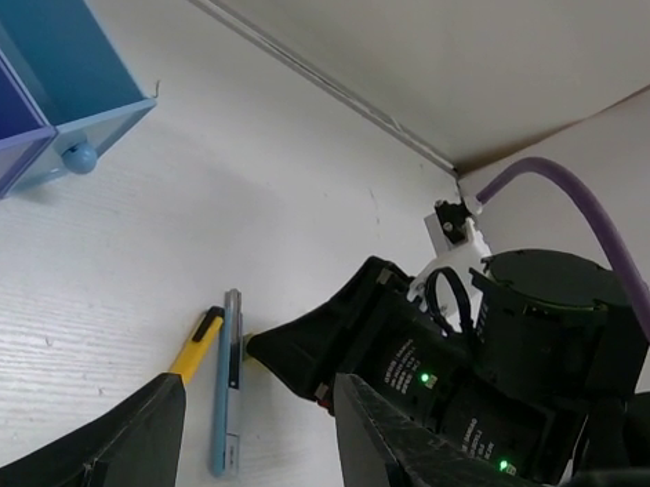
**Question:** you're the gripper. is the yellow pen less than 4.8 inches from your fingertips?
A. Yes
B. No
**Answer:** B.

